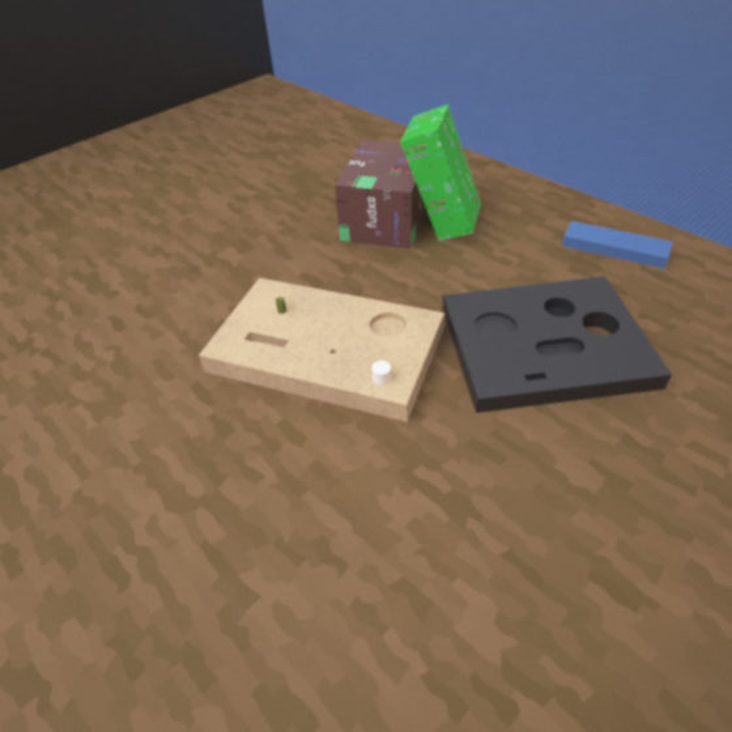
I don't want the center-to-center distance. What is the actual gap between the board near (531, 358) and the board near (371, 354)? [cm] approximately 0.4 cm
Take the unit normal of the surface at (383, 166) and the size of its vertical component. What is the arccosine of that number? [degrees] approximately 0 degrees
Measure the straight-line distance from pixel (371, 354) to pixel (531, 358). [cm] approximately 11.9 cm
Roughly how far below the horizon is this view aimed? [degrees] approximately 46 degrees
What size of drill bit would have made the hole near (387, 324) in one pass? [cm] approximately 3.0 cm
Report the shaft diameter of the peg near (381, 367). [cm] approximately 1.3 cm
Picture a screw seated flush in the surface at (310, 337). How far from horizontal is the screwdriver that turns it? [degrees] approximately 90 degrees
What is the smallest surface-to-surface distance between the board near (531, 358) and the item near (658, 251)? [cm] approximately 5.4 cm
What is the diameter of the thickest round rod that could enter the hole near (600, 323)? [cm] approximately 2.8 cm
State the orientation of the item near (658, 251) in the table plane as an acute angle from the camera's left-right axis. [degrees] approximately 27 degrees
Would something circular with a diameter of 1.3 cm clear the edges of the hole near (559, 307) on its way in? yes
